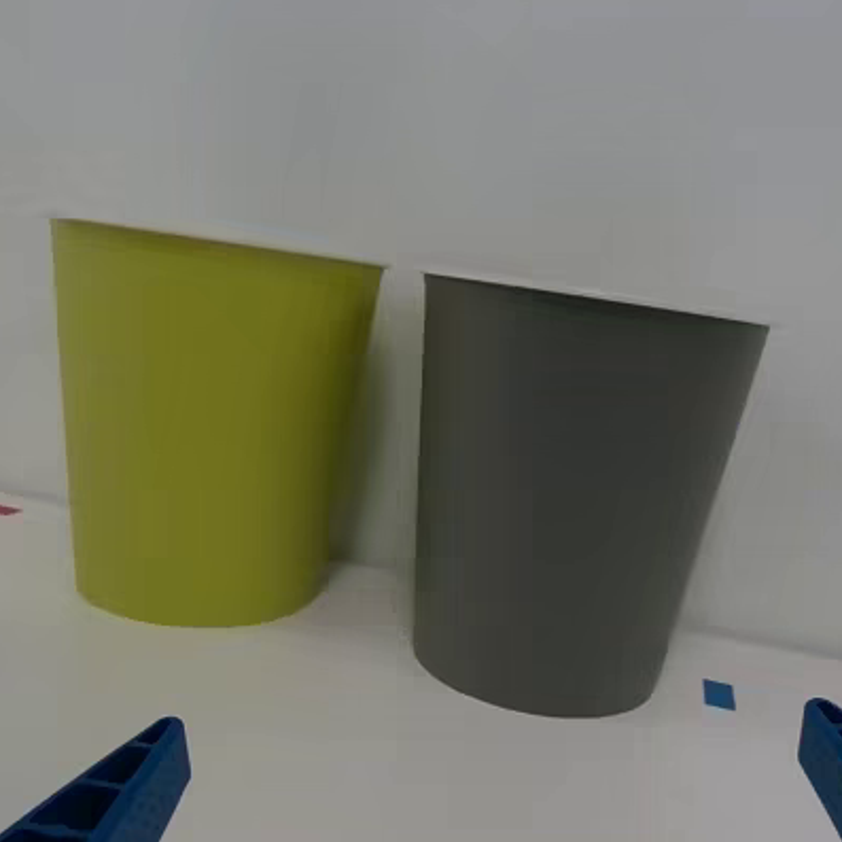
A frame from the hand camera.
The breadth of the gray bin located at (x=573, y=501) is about 0.164 m.
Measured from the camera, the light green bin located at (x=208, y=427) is 0.464 m away.
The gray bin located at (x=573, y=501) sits 0.424 m from the camera.
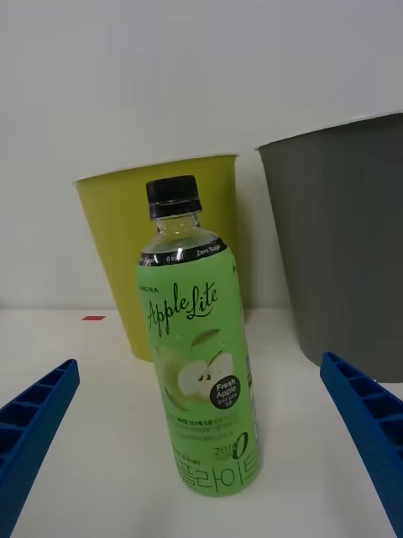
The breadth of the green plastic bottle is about 0.059 m.
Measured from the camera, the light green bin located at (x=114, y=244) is 0.357 m away.
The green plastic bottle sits 0.186 m from the camera.
